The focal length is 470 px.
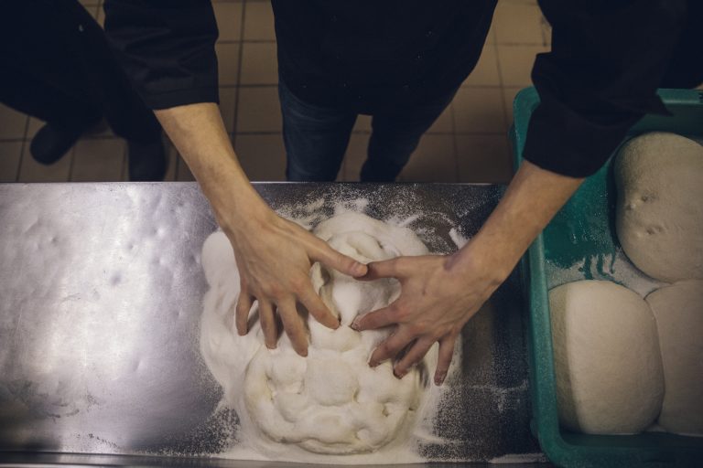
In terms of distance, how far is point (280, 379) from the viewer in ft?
2.64

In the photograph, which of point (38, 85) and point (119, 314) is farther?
point (38, 85)

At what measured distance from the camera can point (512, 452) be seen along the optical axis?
32.7 inches

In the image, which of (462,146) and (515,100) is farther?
(462,146)

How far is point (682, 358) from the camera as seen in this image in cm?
86

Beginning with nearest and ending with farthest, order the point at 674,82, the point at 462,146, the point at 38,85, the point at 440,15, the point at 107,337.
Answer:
the point at 440,15 → the point at 107,337 → the point at 674,82 → the point at 38,85 → the point at 462,146

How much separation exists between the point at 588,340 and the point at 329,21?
0.70m

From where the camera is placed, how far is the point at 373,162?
1.43 metres

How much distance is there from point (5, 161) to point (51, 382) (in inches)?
52.2

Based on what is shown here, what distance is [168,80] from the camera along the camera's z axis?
681 millimetres

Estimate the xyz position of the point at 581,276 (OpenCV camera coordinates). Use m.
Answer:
(0.47, 0.09, 0.96)

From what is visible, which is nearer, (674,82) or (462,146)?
(674,82)

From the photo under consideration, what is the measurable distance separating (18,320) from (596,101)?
1.05m

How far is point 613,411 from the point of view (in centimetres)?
82

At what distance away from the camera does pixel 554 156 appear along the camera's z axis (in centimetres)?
62

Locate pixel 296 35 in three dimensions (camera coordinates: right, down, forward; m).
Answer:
(-0.10, -0.35, 0.83)

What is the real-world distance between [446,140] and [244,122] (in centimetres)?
80

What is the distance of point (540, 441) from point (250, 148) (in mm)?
1434

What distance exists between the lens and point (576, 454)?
0.74 metres

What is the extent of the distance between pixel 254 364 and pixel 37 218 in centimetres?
56

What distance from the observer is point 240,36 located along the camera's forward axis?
197 centimetres

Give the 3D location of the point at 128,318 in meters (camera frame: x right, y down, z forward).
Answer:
(-0.43, 0.16, 0.91)

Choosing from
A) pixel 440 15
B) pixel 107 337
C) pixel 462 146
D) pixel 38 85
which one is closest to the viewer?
pixel 440 15
